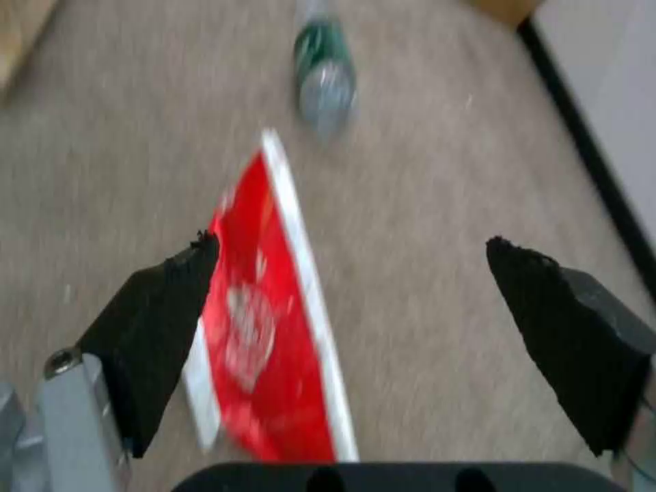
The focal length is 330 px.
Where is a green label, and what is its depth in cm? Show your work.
Position in the image: (320, 42)
Edge pixels: (294, 56), (345, 41)
Size in the image = √((345 − 294)² + (56 − 41)²) = 53 px
True size ≈ 5.4 cm
Depth = focal length × true size / size in the image = 330 × 5.4 / 53 = 33.6 cm
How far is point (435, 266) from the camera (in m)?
0.393
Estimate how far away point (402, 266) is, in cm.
36.3
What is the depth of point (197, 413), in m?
0.207
